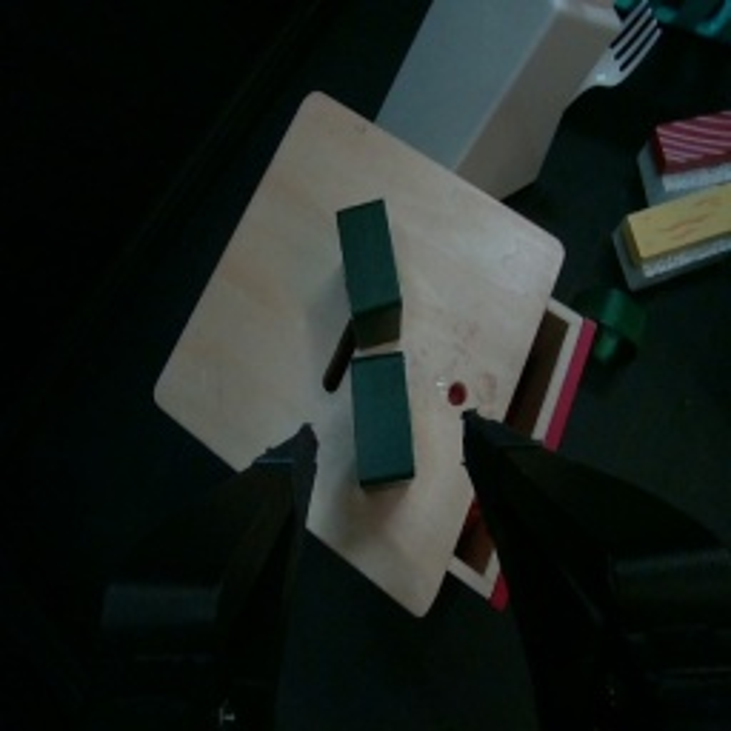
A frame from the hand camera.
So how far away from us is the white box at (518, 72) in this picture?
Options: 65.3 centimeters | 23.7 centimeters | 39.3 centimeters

23.7 centimeters

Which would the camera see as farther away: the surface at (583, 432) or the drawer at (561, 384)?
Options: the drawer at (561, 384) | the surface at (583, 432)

the surface at (583, 432)

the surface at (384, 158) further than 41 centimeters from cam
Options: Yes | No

No

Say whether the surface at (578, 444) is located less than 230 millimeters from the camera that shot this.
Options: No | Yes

No

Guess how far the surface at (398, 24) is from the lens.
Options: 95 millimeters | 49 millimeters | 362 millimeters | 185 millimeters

362 millimeters

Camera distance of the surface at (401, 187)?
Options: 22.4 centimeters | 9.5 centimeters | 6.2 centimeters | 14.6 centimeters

22.4 centimeters

